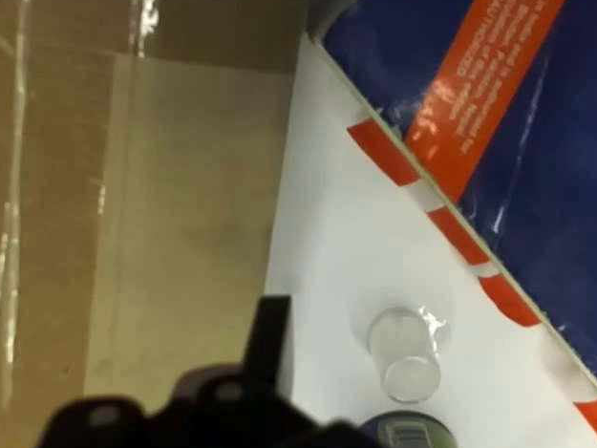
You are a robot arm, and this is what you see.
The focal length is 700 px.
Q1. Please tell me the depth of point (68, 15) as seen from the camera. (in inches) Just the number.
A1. 7.0

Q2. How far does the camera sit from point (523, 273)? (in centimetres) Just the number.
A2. 22.5

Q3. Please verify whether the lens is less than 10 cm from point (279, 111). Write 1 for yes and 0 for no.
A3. 0

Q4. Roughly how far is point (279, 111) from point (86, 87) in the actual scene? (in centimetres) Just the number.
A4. 4.9

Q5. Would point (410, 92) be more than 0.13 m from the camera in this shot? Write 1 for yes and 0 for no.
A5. 1

